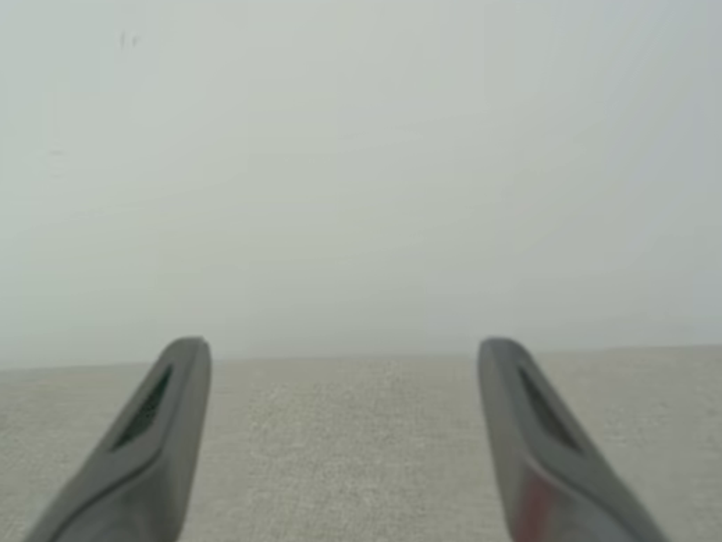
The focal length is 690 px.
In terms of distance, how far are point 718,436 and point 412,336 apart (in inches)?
13.35

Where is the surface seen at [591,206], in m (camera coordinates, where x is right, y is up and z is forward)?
(0.201, 0.055, 0.613)

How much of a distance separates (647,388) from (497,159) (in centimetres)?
25.9

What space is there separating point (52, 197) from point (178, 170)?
14.6cm

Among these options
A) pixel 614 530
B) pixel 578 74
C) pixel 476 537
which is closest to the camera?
pixel 614 530

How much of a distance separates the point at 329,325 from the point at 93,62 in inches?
13.11

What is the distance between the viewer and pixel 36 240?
715 mm

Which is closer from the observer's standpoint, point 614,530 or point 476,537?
point 614,530

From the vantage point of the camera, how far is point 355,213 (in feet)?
2.123

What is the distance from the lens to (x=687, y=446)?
0.362 metres

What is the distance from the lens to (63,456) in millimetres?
411

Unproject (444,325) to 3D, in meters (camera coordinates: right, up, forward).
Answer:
(0.080, -0.053, 0.666)

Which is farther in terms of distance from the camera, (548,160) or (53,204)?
(53,204)

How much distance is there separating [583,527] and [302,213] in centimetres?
59.2

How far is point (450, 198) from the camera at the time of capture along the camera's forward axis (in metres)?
0.629

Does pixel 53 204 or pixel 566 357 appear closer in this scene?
pixel 566 357

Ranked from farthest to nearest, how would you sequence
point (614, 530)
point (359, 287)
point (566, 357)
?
point (359, 287)
point (566, 357)
point (614, 530)

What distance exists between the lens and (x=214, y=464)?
1.257 ft

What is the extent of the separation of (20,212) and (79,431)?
1.186 feet

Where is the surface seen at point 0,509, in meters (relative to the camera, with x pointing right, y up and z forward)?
(-0.201, -0.132, 0.363)

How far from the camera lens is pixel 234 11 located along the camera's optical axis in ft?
1.987

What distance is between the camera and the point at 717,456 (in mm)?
350

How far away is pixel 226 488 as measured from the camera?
1.182 feet
